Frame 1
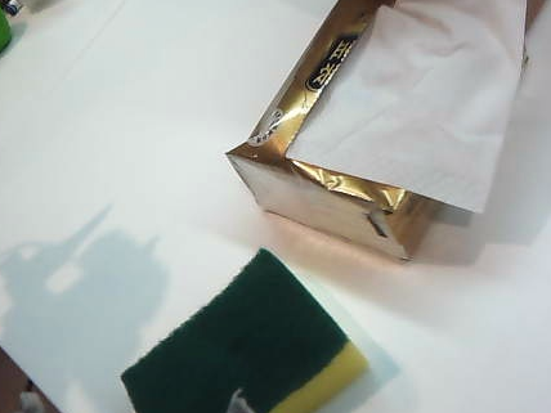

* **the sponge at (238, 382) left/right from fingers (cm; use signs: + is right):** 2.7
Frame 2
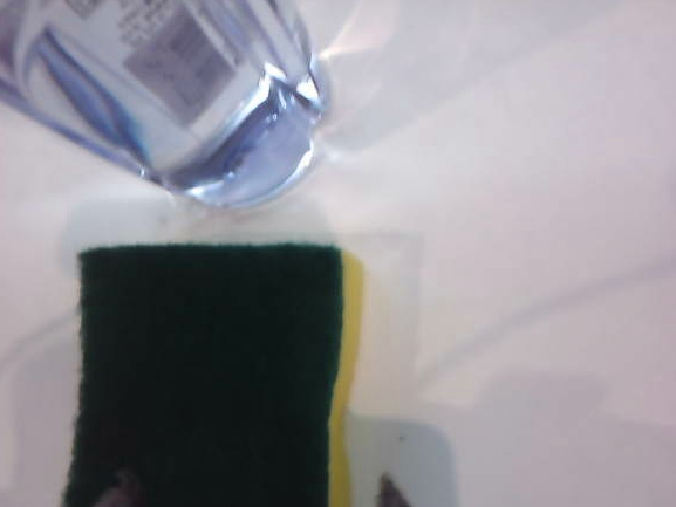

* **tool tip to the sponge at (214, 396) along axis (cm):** 4.2
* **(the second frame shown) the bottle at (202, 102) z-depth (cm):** 11.2
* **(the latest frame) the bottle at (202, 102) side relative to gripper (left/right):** left
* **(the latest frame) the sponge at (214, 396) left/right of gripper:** left
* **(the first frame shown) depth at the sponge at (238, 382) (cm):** 26.4
